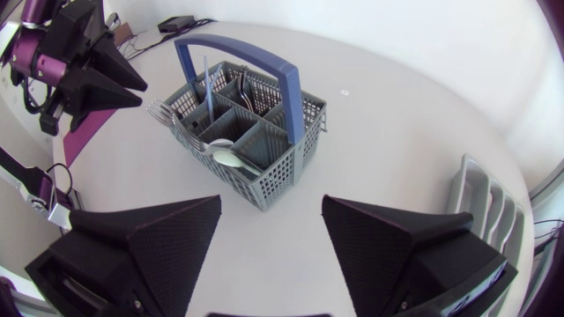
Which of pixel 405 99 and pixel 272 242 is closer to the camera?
pixel 272 242

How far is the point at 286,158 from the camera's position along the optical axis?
230 mm

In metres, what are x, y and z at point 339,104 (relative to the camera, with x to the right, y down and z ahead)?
(0.145, -0.097, 0.420)

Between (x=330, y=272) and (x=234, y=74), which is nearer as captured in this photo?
(x=330, y=272)

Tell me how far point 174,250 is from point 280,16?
2.672 ft

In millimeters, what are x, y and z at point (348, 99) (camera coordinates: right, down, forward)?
(171, -113, 428)

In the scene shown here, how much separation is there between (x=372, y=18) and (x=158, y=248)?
2.289 ft

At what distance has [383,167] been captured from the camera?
1.059 ft

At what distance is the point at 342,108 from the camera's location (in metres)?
0.411

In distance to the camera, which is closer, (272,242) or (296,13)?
(272,242)

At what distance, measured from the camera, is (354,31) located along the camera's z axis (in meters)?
0.546

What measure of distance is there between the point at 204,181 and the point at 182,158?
0.253ft

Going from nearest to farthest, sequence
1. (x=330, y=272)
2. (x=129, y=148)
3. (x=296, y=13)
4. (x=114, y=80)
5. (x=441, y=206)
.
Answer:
(x=114, y=80) < (x=330, y=272) < (x=441, y=206) < (x=129, y=148) < (x=296, y=13)

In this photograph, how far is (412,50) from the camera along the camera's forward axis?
0.462 metres

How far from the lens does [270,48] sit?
58.9 cm

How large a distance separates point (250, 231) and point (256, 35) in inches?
26.40

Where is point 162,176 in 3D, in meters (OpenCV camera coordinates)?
(-0.218, 0.055, 0.347)

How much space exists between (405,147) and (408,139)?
25 mm

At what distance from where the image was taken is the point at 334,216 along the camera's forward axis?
9.3 centimetres

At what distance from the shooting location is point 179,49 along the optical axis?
0.251 meters

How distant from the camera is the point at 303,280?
0.766 feet

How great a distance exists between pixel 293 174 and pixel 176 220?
0.231m

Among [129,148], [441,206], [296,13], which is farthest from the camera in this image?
[296,13]
